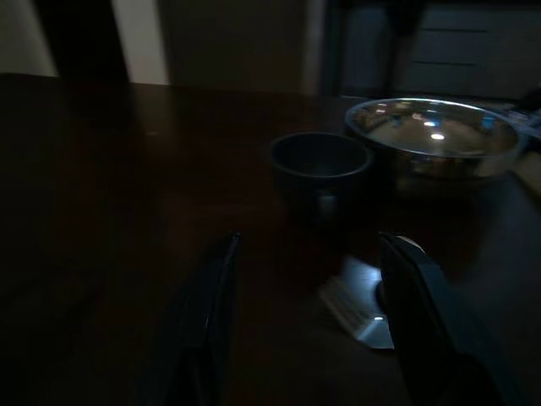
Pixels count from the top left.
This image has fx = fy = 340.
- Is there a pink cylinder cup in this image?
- No
